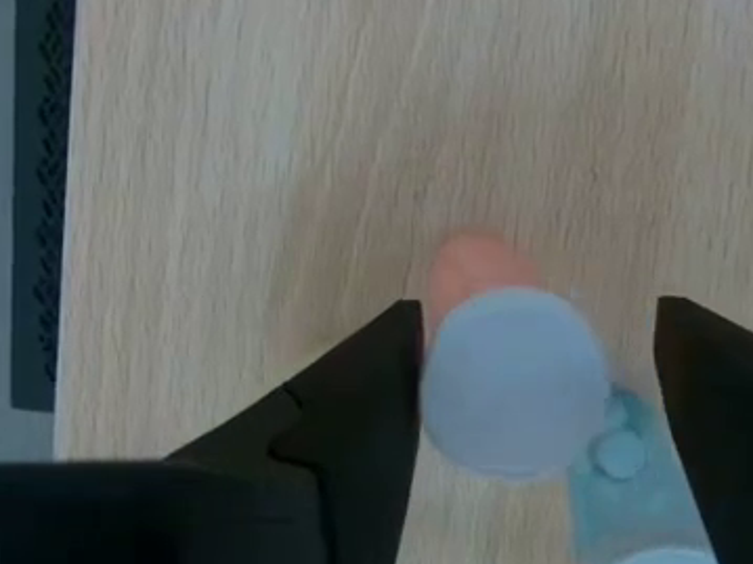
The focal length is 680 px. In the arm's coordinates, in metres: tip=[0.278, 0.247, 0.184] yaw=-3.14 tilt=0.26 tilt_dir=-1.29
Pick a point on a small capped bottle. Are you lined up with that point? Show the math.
Small capped bottle: at (512, 384)
Going straight down, the gripper lands at: (539, 332)
Offset right in the picture: about -0.004 m
Offset up in the picture: about -0.002 m
Picture right, in the arm's axes = (cos(yaw), sin(yaw)) = (cos(-3.14), sin(-3.14)) = (-1.000, -0.002)
Picture up, in the arm's axes = (-sin(yaw), cos(yaw)) = (0.002, -1.000)
Move = offset right * picture right + offset up * picture up = -0.004 * (-1.000, -0.002) + (-0.002) * (0.002, -1.000) = (0.004, 0.002) m
Target = tip + move = (0.278, 0.247) + (0.004, 0.002) = (0.282, 0.249) m
Length of the move = sqrt(0.004^2 + 0.002^2) = 0.004 m
Lined up (within 0.02 m)? 0.004 < 0.02, so yes
